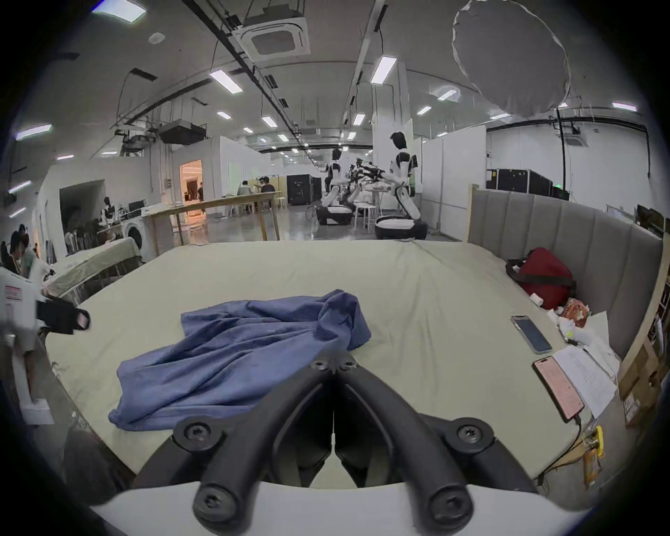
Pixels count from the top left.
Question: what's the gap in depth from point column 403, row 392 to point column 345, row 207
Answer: around 11.7 ft

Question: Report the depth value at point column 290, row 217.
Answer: around 17.3 ft

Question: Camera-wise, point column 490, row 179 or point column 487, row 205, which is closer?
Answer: point column 487, row 205

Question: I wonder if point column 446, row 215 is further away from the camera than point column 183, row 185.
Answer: no

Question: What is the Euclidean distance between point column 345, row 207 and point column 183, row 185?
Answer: around 21.5 ft

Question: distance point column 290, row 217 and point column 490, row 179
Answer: around 16.9 ft

